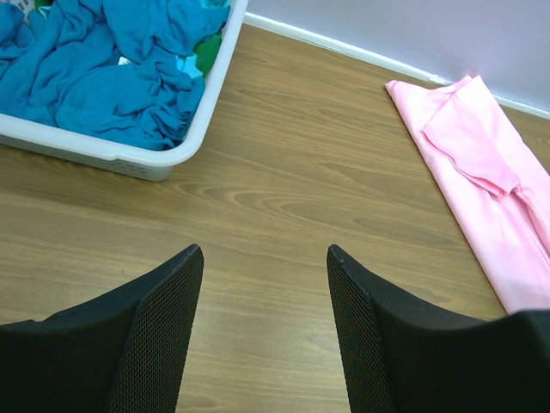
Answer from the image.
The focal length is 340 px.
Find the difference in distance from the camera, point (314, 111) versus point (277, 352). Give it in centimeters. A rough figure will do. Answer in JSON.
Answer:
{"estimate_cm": 16}
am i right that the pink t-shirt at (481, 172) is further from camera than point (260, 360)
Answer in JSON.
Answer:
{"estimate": true}
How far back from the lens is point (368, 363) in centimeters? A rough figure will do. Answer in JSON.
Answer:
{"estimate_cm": 8}
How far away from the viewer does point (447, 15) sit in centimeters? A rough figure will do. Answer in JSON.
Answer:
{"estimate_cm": 51}
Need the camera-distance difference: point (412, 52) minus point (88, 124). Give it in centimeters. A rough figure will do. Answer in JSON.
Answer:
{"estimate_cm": 28}
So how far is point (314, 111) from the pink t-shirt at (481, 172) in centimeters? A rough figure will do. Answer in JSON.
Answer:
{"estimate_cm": 27}
